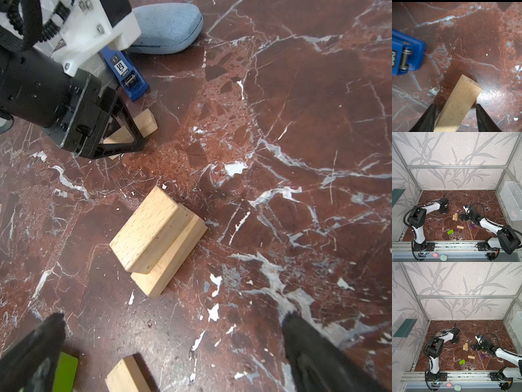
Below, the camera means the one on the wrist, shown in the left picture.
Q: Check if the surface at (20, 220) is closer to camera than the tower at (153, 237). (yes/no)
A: No
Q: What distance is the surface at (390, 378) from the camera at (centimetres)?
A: About 14.3cm
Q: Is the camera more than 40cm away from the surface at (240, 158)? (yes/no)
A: No
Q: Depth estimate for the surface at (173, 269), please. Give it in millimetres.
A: About 195mm
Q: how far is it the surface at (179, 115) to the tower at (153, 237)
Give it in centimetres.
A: About 16.8cm
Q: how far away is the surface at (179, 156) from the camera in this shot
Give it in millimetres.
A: About 253mm
